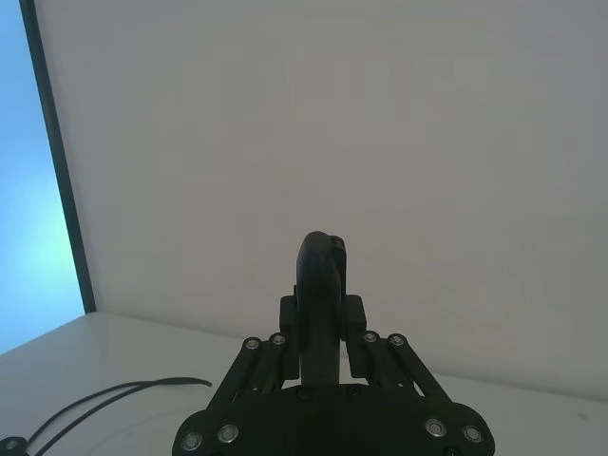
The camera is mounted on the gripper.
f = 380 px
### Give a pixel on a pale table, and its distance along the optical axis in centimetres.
<143, 351>, 62 cm

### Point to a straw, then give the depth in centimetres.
The camera can't see the straw from here.

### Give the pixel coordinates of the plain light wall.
<333, 123>

